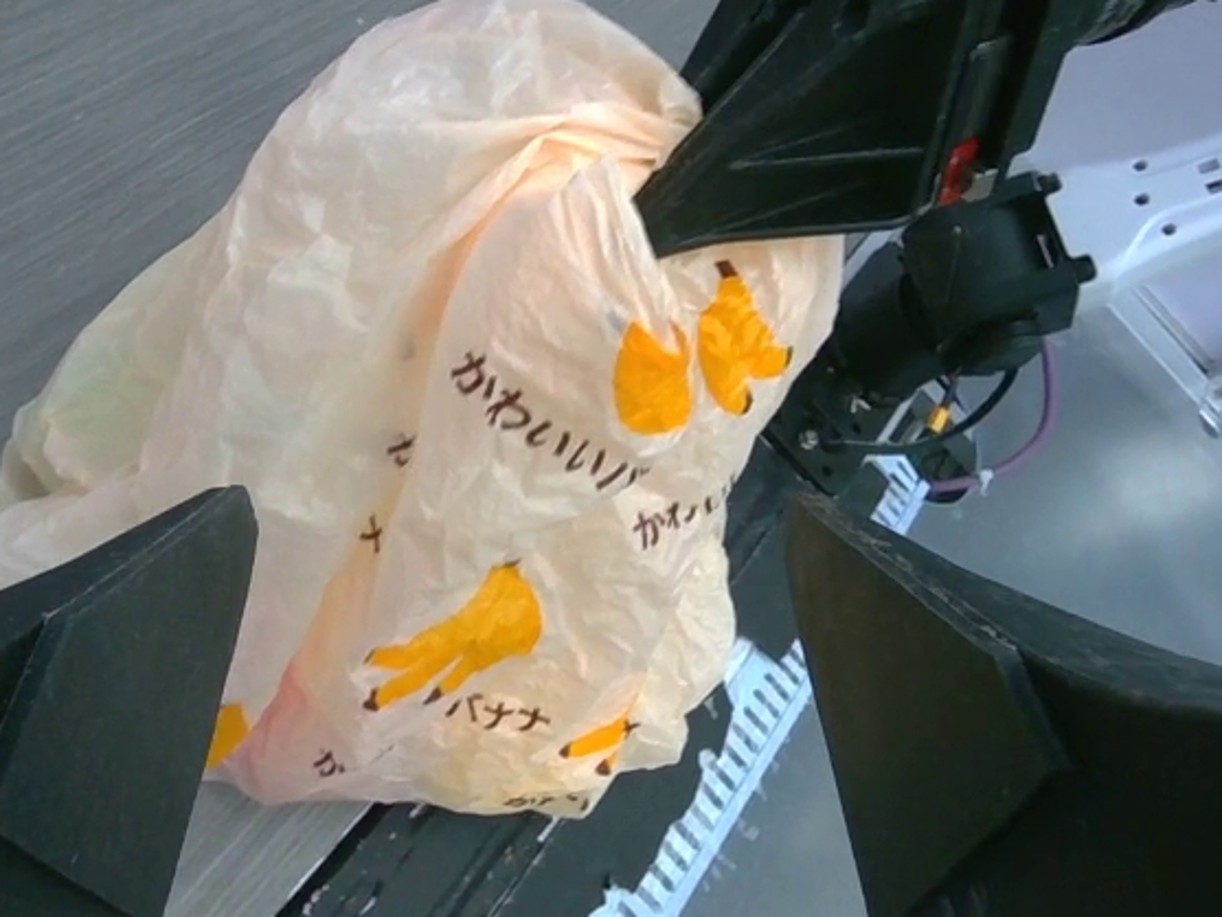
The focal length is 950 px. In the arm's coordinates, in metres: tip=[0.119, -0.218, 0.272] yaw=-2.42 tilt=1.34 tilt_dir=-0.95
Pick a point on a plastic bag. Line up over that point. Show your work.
Plastic bag: pixel (413, 352)
Where the gripper would land: (325, 645)
Offset right in the picture ≈ 0.002 m
Offset up in the picture ≈ 0.060 m
Picture right, in the arm's axes = (cos(yaw), sin(yaw)) = (cos(-2.42), sin(-2.42)) = (-0.751, -0.661)
Picture up, in the arm's axes = (-sin(yaw), cos(yaw)) = (0.661, -0.751)
Move = offset right × picture right + offset up × picture up = 0.002 × (-0.751, -0.661) + 0.060 × (0.661, -0.751) = (0.038, -0.046) m
Target = tip + move = (0.119, -0.218) + (0.038, -0.046) = (0.157, -0.264) m
Length of the move = √(0.038² + (-0.046)²) = 0.060 m
Lined up to begin with (within 0.02 m)? 0.060 ≥ 0.02, so no
